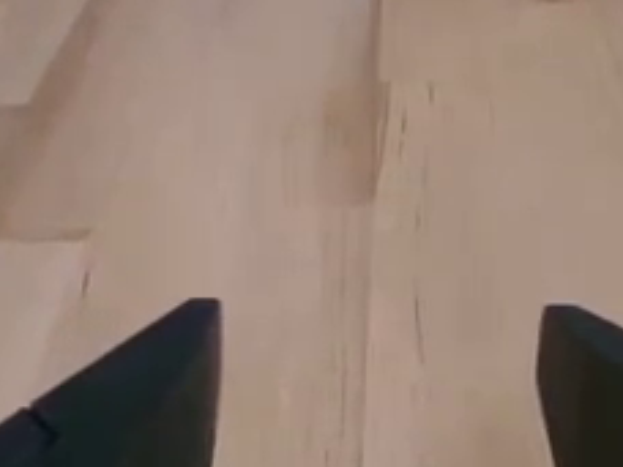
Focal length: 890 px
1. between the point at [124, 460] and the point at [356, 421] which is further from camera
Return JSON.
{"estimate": "point at [356, 421]"}
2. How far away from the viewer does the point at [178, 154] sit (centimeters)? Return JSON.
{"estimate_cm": 32.7}
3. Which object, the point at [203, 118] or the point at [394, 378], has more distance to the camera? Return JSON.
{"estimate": "point at [203, 118]"}
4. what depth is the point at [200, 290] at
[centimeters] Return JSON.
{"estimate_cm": 28.0}
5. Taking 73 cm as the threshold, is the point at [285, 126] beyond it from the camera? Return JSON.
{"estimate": false}
